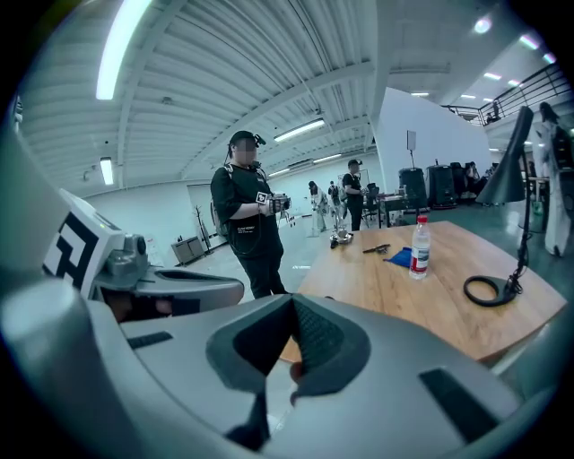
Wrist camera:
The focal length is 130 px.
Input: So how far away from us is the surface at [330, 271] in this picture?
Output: Roughly 601 mm.
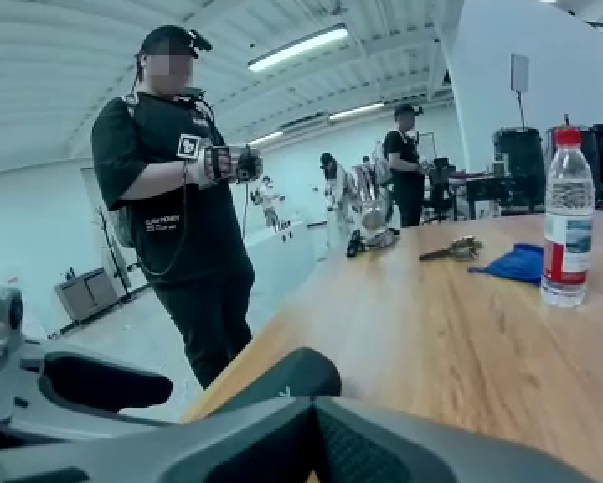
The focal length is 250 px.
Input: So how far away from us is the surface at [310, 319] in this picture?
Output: Roughly 404 mm.
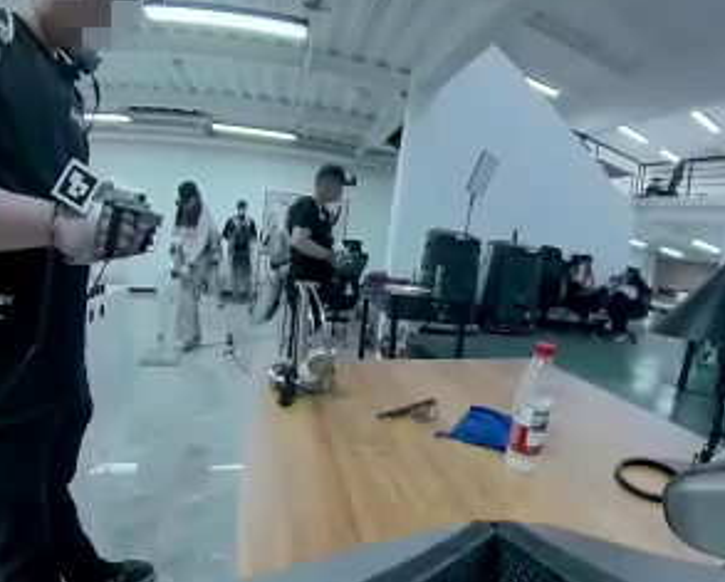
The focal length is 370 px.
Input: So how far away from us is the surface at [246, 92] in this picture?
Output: Roughly 4801 mm.
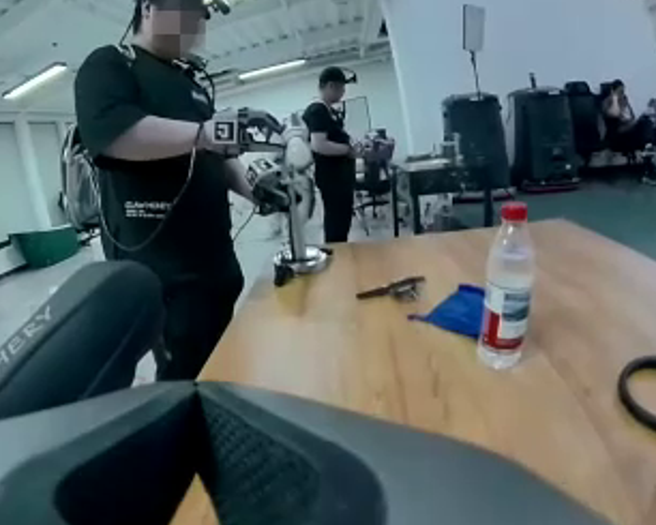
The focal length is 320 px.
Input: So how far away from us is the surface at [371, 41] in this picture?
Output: Roughly 4724 mm.
